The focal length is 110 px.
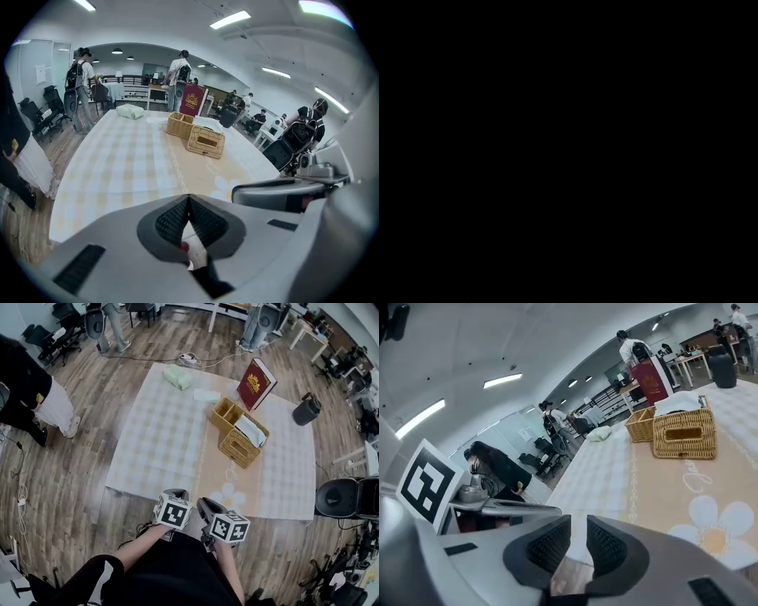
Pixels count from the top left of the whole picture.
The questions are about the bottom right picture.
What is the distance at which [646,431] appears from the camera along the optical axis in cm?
33.1

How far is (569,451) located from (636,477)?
93.76 inches

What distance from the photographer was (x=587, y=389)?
402.0 cm

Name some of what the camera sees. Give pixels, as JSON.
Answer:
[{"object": "tissue holder", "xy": [683, 440]}]

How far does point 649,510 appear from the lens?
0.581 feet

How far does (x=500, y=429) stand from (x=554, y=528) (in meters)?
3.841

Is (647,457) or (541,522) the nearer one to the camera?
(541,522)

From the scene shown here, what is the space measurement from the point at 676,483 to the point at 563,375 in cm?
431.9

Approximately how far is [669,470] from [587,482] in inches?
11.29

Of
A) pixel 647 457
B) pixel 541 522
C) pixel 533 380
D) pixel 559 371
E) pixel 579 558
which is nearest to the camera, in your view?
pixel 541 522

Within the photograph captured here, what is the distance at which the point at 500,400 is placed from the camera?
3378mm

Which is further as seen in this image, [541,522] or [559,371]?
[559,371]

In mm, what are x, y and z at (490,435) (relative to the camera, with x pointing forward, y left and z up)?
(2908, 2315, 590)

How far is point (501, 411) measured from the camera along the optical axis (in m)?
3.362

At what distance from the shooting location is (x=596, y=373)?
3.518 meters

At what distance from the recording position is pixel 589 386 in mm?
3927

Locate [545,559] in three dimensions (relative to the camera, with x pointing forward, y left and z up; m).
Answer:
(0.066, 0.021, -0.086)

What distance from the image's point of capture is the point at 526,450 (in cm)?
349.3
